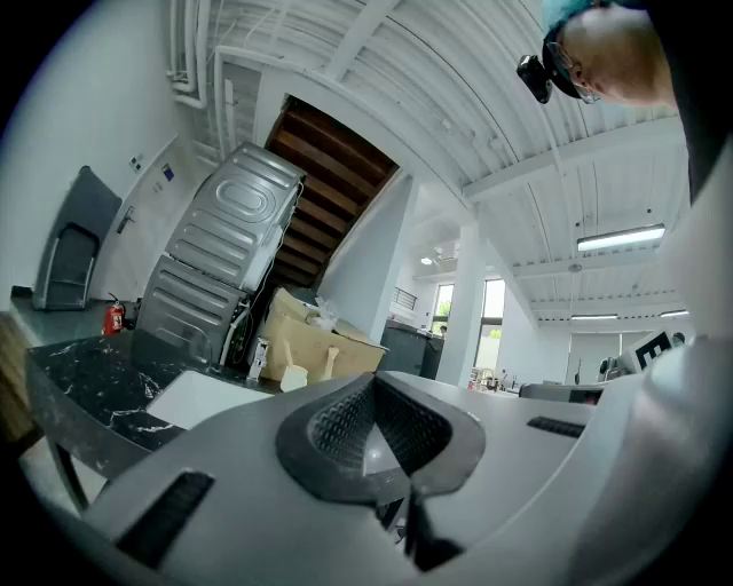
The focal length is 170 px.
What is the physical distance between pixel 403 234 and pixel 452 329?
996mm

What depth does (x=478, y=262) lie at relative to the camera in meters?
1.57

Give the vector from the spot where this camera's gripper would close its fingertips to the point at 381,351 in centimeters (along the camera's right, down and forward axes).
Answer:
(6.1, 25.9, 73.6)

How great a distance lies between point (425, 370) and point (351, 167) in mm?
2204

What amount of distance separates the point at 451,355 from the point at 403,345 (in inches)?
19.09

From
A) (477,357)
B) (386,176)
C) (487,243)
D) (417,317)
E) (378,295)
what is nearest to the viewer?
(378,295)

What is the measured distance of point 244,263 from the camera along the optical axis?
78.5 centimetres

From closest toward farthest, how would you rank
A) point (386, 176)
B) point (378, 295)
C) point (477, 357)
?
point (378, 295), point (386, 176), point (477, 357)

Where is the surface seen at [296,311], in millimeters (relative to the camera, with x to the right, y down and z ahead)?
(-490, 145, 1118)

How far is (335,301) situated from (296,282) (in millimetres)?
1004

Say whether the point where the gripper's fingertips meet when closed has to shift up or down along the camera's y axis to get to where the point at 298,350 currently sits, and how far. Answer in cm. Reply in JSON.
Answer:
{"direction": "down", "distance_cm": 19.7}

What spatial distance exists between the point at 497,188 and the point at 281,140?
83.48 inches

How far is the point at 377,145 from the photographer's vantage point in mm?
1247

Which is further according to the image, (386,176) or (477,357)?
(477,357)

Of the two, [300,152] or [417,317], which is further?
[417,317]

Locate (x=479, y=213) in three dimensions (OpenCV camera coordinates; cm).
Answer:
(128.9, -89.8, 171.2)

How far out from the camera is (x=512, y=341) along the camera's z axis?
4630 mm

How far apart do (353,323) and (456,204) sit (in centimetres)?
160.8

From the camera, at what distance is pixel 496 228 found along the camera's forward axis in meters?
2.00

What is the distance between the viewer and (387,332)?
4.404 feet

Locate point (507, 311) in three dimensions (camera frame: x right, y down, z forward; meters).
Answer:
(4.844, 0.744, 5.031)

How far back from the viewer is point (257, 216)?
2.665 feet

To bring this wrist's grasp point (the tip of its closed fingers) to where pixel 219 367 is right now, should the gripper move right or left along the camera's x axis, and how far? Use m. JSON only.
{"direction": "left", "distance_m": 0.575}

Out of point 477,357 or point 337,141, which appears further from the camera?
point 477,357

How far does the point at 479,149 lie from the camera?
116.3cm

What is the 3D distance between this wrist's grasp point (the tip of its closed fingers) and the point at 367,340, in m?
0.81

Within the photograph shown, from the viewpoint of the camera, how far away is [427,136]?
1.23 metres
